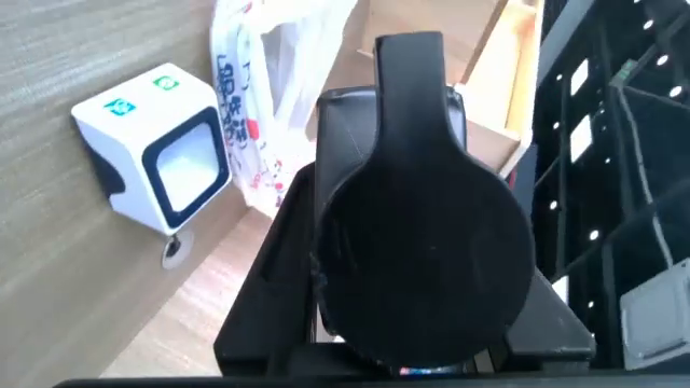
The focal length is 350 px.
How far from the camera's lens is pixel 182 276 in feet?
1.65

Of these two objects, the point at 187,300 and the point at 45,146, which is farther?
the point at 187,300

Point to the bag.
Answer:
(270, 87)

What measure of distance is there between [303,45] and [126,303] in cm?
40.6

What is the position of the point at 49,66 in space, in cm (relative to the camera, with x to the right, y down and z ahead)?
(-19.7, -8.4, 23.5)

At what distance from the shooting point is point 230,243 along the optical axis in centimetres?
55.6

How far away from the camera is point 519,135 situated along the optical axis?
79.0 centimetres

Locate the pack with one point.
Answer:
(340, 140)

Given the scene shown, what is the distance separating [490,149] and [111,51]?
0.78 m

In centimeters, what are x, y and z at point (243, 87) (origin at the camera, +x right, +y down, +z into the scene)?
(-10.4, -10.8, 36.4)

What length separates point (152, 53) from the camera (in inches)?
11.92

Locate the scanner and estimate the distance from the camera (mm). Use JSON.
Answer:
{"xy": [156, 162], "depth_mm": 283}

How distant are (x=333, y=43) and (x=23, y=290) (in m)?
0.43

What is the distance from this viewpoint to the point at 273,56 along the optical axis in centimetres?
46.8

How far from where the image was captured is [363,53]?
0.79 m

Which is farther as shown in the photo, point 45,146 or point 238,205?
point 238,205

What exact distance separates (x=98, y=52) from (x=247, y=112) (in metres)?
0.15

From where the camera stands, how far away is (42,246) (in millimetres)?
300

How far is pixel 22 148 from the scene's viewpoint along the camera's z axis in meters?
0.24

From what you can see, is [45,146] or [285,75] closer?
[45,146]
